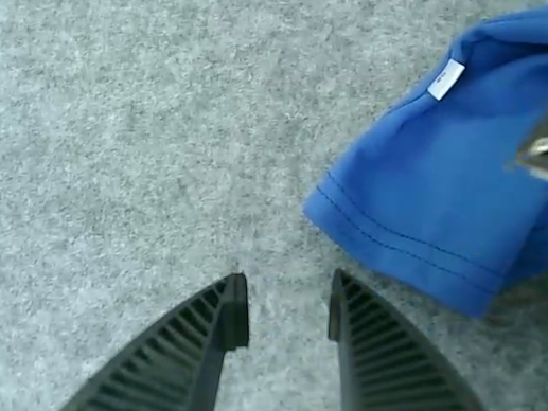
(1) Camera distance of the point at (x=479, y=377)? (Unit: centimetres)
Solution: Approximately 17.0 centimetres.
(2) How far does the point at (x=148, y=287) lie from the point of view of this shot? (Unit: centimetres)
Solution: Maybe 19.2 centimetres.
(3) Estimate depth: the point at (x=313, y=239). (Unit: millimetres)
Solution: It's 185 millimetres away.
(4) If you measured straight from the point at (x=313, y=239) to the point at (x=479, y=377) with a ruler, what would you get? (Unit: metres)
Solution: It comes to 0.075 metres.
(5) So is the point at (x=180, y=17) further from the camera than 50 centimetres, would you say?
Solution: no
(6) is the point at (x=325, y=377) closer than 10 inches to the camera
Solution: yes
